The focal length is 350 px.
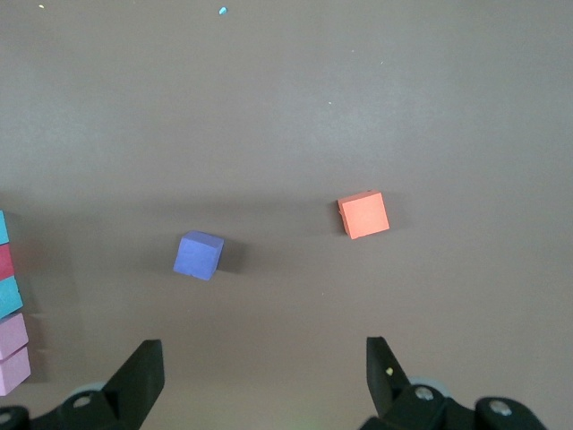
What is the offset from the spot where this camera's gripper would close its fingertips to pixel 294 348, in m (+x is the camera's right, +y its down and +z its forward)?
(0.021, 0.185, 0.475)

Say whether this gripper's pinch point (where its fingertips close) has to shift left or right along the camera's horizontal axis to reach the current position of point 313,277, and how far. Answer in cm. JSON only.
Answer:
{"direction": "right", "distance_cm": 5.6}

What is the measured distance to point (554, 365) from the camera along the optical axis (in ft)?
2.06

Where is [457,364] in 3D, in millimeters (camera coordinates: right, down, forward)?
(311, 273, 635)

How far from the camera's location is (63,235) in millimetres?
614

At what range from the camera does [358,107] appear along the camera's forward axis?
56.3 cm

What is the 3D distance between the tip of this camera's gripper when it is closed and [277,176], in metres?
0.44

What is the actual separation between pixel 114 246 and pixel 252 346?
30.8 centimetres

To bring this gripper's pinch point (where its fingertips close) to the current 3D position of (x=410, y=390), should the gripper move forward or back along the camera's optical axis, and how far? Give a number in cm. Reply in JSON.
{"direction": "back", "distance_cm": 5.6}

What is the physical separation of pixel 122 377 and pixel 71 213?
0.59 meters

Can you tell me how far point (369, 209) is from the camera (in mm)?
531

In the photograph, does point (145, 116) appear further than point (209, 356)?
No

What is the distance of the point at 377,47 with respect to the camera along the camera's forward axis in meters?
0.55

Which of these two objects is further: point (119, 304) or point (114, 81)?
point (119, 304)

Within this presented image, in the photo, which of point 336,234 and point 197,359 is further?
point 197,359

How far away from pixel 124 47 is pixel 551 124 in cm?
70.5

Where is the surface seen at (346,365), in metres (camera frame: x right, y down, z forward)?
(0.107, 0.276, 0.641)

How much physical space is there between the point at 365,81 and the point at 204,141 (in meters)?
0.28

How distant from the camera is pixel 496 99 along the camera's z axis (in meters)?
0.55

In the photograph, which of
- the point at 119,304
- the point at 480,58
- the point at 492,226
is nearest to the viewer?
the point at 480,58

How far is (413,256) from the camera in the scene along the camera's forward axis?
60.3cm

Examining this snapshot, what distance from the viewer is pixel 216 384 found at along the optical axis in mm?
656

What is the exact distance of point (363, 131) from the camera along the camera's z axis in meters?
0.57

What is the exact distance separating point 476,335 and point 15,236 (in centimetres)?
85.2

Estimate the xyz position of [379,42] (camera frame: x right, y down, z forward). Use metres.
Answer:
(0.143, -0.275, 0.545)

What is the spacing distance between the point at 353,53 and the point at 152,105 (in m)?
0.34

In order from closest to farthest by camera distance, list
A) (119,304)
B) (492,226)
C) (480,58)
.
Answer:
(480,58) → (492,226) → (119,304)
